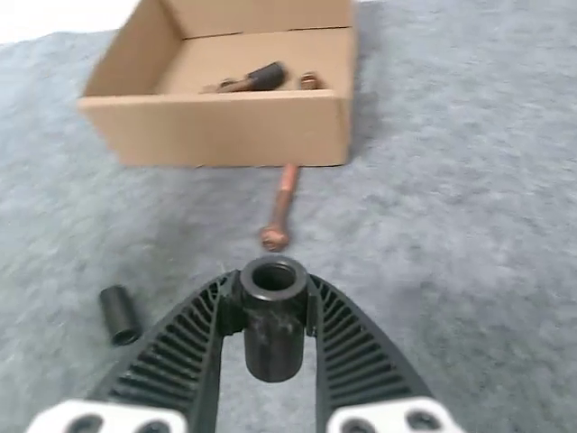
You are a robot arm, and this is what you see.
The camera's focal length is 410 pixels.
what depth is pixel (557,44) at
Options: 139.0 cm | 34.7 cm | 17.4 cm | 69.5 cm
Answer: 34.7 cm
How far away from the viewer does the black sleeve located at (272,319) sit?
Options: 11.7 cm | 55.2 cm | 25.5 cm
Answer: 11.7 cm
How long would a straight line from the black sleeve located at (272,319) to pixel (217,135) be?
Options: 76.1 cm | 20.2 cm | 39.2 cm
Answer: 20.2 cm
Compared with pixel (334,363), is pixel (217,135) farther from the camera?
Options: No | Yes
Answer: Yes
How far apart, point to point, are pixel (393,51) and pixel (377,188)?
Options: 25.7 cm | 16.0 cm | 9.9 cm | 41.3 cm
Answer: 16.0 cm
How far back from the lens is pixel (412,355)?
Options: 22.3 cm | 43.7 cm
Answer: 22.3 cm
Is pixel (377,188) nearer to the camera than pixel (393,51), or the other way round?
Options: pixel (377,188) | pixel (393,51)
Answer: pixel (377,188)
